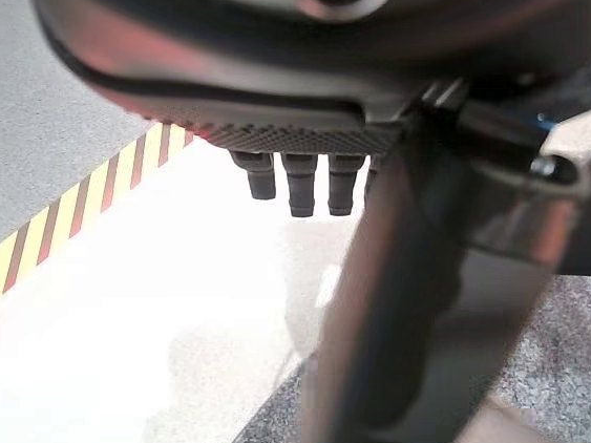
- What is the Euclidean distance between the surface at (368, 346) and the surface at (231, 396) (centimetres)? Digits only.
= 44.9
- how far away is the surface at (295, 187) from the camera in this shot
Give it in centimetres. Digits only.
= 18.5
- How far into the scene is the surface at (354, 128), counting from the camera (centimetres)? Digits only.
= 6.6
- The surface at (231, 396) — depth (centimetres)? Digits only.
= 44.2
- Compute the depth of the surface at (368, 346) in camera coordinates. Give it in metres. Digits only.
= 0.064
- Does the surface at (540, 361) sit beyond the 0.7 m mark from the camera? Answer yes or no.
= no
